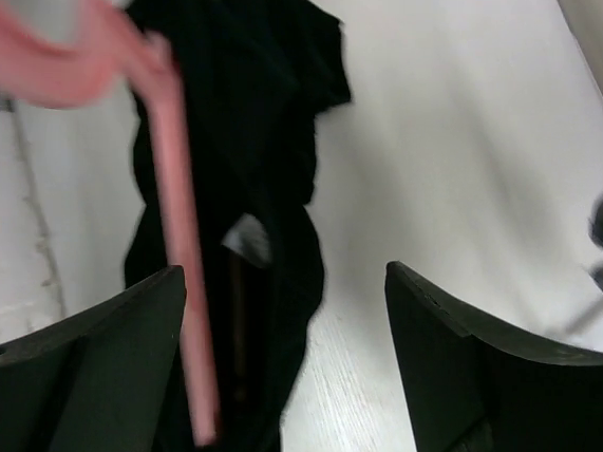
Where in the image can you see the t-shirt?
(266,123)

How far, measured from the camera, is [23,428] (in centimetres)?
6.4

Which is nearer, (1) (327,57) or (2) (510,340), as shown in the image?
(2) (510,340)

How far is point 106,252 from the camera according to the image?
0.384 meters

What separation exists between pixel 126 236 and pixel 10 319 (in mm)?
117

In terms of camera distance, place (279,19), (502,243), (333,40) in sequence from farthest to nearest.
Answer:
1. (502,243)
2. (333,40)
3. (279,19)

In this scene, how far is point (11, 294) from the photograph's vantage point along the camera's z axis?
14.14 inches

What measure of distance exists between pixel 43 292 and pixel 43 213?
71 millimetres

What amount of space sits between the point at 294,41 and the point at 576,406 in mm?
376

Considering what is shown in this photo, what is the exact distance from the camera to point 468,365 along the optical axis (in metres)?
0.076

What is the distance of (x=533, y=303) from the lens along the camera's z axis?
481 millimetres

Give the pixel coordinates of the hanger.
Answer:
(176, 228)

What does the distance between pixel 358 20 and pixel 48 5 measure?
33.2 cm

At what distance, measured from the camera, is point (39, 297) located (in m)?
0.364

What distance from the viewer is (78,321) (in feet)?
0.312

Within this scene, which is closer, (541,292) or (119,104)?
(119,104)

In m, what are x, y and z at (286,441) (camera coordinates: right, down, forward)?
(-0.014, 0.203, 0.392)

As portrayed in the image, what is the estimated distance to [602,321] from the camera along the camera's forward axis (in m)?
0.494

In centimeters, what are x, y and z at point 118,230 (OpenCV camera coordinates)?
(-17.1, 0.4, 38.9)
